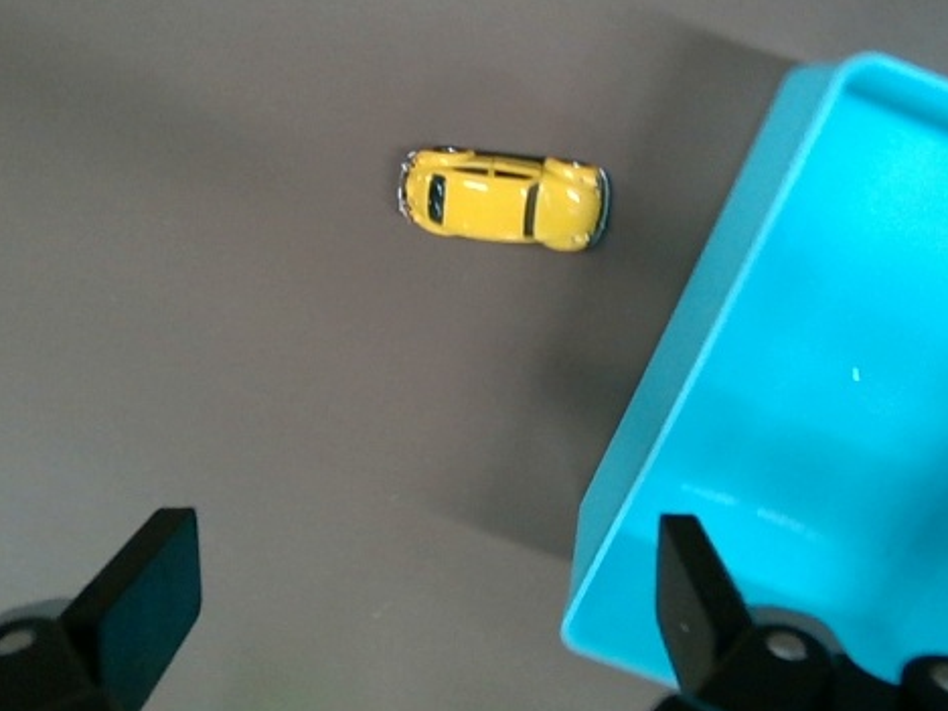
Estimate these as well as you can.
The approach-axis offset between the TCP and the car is 10.0in.
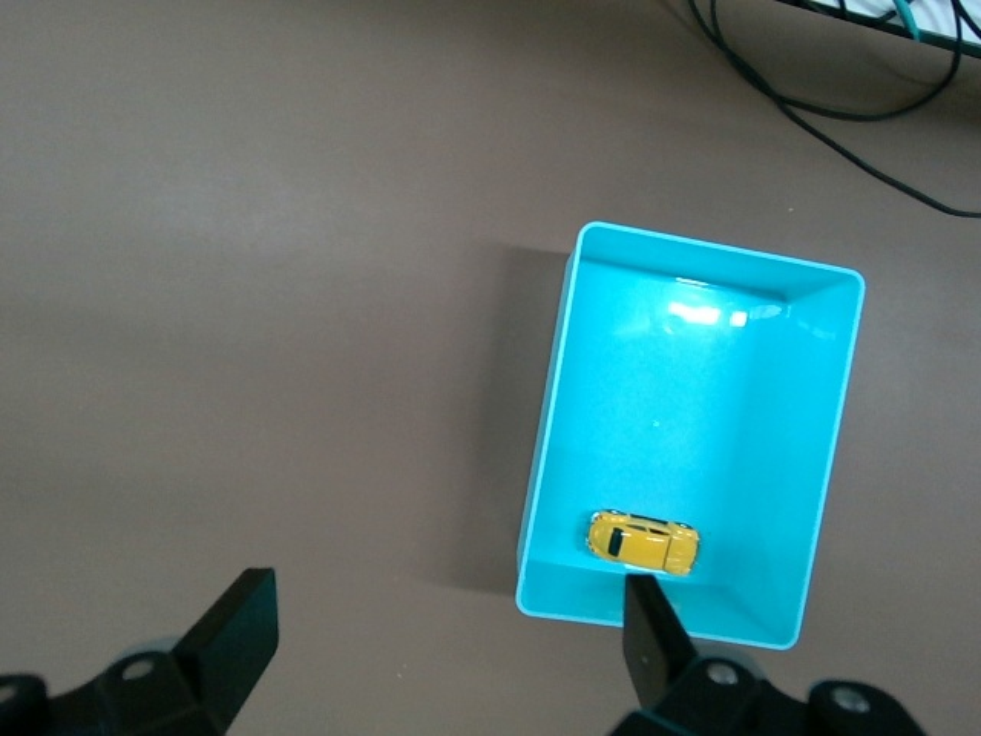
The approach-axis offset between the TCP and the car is 14.6in.
